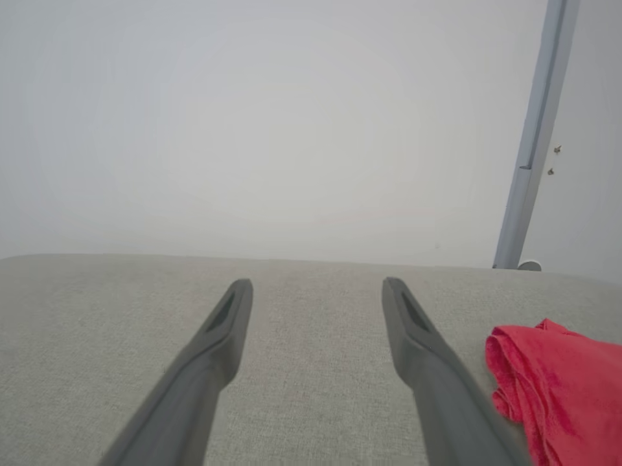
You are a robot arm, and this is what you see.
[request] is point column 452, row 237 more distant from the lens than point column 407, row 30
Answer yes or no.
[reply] Yes
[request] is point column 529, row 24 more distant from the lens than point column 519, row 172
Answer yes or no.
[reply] No
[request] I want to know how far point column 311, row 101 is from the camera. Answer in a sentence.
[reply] The depth of point column 311, row 101 is 0.549 metres.
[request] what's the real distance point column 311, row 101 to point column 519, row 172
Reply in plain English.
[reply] Straight-line distance, point column 311, row 101 to point column 519, row 172: 0.400 metres.
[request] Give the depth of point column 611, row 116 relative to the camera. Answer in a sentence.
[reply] From the lens, point column 611, row 116 is about 0.526 metres away.
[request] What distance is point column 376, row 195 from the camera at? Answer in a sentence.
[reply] Along the camera's viewing axis, point column 376, row 195 is 0.609 metres out.
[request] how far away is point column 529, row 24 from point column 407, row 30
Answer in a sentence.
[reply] The straight-line distance between point column 407, row 30 and point column 529, row 24 is 0.180 metres.
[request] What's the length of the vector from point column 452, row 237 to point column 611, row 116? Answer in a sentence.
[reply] The distance from point column 452, row 237 to point column 611, row 116 is 0.334 metres.
